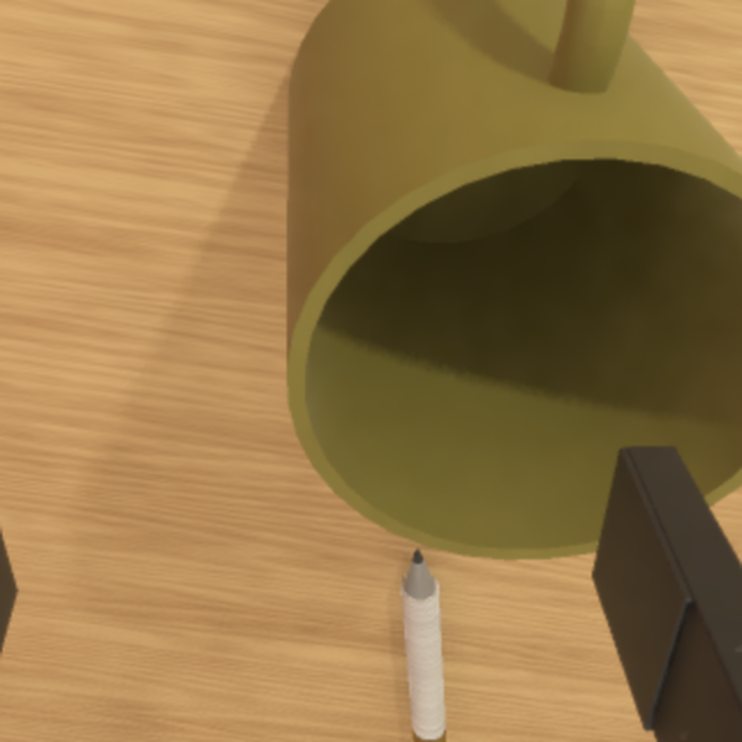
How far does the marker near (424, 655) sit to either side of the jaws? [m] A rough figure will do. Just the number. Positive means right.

0.05

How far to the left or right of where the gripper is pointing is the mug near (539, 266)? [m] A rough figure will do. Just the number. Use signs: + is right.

0.07

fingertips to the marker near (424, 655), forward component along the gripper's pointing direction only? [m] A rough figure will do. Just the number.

0.14

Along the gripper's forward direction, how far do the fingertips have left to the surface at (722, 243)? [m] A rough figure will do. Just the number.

0.07

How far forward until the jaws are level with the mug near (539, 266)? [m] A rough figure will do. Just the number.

0.12

